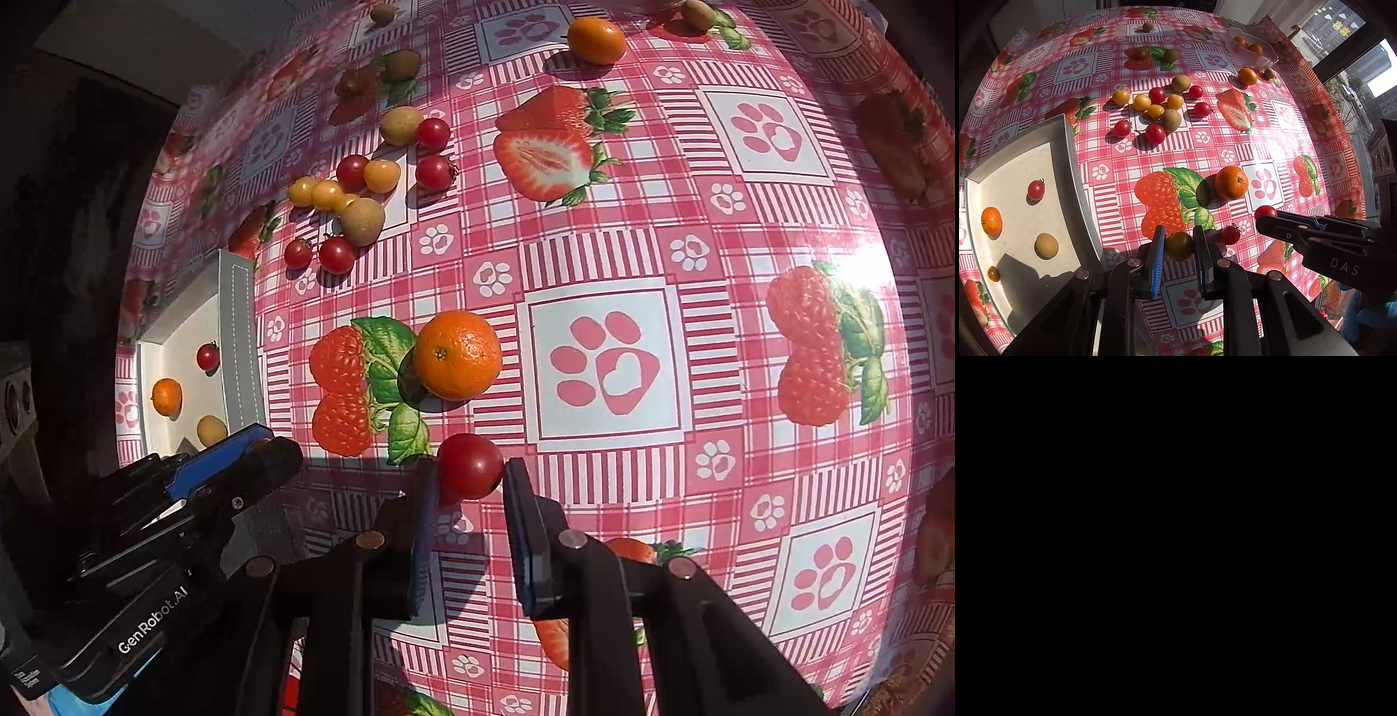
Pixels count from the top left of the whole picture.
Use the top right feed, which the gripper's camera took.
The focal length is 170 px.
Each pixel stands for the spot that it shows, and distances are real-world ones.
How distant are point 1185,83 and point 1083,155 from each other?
16.0 cm

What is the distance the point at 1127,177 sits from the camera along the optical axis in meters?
0.180

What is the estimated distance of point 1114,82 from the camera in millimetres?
199

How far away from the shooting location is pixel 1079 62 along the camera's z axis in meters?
0.193

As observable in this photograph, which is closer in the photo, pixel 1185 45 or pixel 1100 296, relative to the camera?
pixel 1100 296

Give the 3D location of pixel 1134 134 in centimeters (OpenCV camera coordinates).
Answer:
(-5.4, -6.2, 19.1)

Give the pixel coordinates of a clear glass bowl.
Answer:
[1268, 62]

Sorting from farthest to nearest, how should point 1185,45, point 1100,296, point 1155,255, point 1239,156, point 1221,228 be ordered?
1. point 1185,45
2. point 1239,156
3. point 1221,228
4. point 1155,255
5. point 1100,296

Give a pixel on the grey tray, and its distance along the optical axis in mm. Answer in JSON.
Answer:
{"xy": [1070, 153], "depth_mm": 137}

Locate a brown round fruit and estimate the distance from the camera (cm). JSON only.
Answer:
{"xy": [1046, 246], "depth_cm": 12.1}

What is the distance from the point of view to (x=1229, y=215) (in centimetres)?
19.8

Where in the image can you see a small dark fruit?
(993, 273)

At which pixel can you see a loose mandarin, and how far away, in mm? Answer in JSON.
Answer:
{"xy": [1247, 75], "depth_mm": 230}

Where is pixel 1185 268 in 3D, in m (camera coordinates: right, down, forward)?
(0.007, 0.091, 0.174)

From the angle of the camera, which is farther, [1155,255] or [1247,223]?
[1247,223]

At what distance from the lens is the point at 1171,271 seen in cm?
17.0

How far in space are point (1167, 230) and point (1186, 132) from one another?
12.2 cm

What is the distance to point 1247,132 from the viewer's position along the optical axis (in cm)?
22.7

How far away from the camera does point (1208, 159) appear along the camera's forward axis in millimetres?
206

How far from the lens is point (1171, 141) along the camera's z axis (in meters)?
0.200

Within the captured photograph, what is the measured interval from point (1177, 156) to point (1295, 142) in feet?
0.763

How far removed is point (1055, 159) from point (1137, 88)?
0.146 meters

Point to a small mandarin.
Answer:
(992,221)
